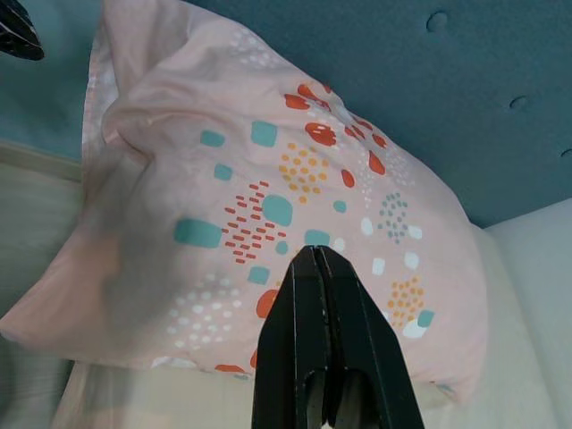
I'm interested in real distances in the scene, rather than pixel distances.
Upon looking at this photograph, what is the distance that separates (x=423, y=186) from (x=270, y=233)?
10.86 inches

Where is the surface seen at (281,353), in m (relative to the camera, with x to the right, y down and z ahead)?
(-0.001, 0.028, 0.070)

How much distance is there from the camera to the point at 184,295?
11.76 inches

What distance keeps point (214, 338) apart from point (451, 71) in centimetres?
45.0

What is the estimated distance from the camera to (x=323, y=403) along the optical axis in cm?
7.0

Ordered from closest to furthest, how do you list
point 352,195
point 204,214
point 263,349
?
point 263,349 < point 204,214 < point 352,195

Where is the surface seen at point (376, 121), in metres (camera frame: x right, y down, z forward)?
(0.142, -0.136, 0.567)

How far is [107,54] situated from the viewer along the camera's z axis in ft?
1.330

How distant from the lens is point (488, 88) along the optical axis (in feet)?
1.721

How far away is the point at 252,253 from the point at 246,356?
10.1 centimetres

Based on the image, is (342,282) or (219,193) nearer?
(342,282)

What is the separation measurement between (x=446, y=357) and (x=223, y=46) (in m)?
0.482

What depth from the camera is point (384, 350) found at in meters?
0.070

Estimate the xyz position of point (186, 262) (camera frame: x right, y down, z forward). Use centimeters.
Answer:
(-8.2, 4.4, 30.1)

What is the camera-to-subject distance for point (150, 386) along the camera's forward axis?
33.7 centimetres

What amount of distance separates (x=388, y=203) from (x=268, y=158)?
153 millimetres

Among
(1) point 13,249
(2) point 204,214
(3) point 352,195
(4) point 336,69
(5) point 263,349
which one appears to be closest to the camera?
(5) point 263,349

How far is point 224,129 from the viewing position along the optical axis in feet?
1.147

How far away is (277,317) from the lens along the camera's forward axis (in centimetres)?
7.9

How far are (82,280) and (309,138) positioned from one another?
251mm

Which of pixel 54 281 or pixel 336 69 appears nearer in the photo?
pixel 54 281

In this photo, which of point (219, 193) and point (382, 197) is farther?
point (382, 197)

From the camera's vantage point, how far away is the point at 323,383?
0.068 m
